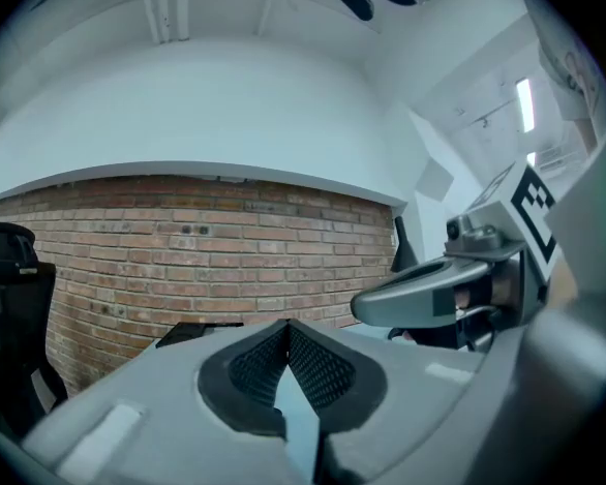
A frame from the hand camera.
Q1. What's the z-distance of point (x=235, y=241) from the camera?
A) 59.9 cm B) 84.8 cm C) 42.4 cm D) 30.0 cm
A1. A

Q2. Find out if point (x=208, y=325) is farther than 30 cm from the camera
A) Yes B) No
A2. A

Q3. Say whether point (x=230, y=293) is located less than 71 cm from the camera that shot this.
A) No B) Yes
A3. B

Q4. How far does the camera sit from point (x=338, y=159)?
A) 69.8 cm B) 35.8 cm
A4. A

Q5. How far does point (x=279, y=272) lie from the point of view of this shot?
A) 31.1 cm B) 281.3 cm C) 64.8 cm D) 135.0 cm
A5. C

